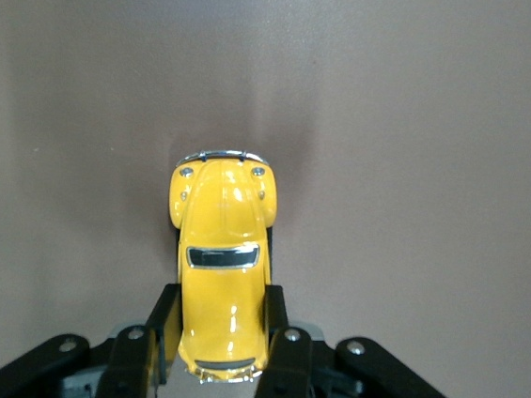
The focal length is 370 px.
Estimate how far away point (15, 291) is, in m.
0.18
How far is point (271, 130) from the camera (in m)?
0.17
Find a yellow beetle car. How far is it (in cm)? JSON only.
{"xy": [223, 191], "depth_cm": 15.1}
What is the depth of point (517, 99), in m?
0.18
